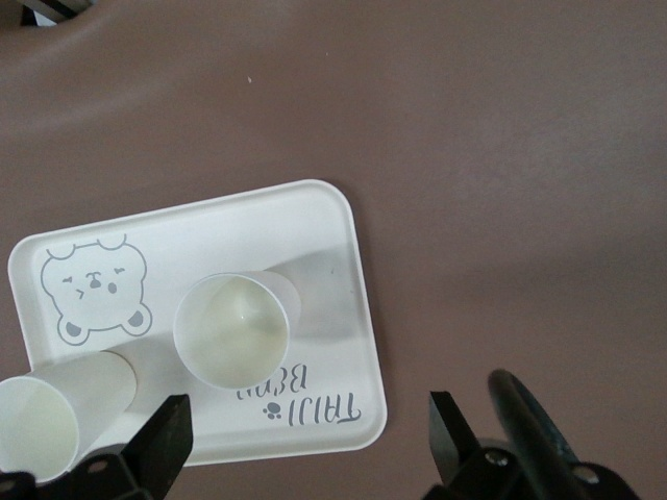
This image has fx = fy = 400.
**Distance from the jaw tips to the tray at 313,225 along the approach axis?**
17.0 centimetres ahead.

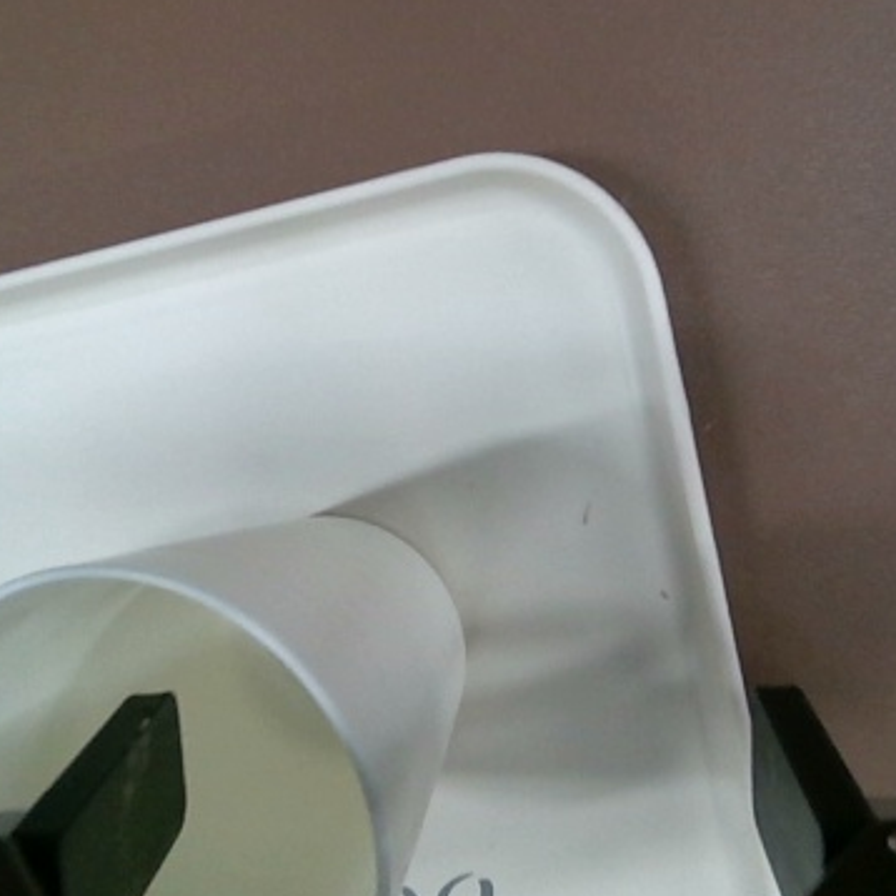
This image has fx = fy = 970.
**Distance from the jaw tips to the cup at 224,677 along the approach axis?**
4.1 centimetres ahead.

